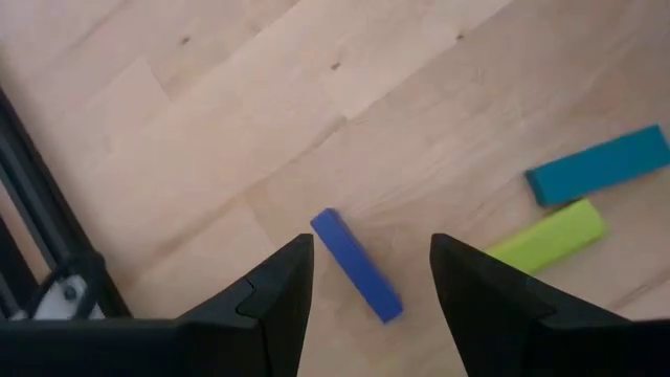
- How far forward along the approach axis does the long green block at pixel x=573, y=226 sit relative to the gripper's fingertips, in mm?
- 83 mm
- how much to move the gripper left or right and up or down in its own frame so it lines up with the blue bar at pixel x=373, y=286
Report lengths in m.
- right by 0.011 m; down by 0.067 m
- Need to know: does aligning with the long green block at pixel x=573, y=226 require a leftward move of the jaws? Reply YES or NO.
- NO
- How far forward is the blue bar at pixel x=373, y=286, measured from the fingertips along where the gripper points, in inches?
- 2.9 in
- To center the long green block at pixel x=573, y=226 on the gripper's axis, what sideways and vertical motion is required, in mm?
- right by 128 mm; down by 31 mm
